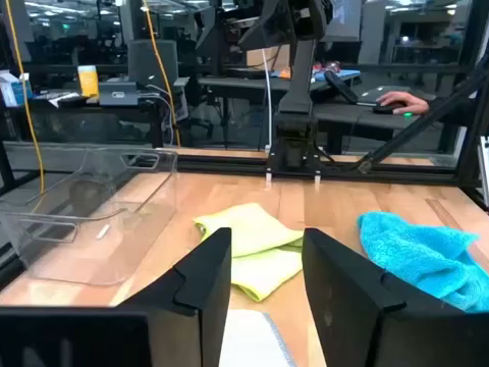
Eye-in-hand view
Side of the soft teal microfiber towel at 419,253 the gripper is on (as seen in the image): left
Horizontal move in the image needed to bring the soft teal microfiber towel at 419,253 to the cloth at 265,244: left.
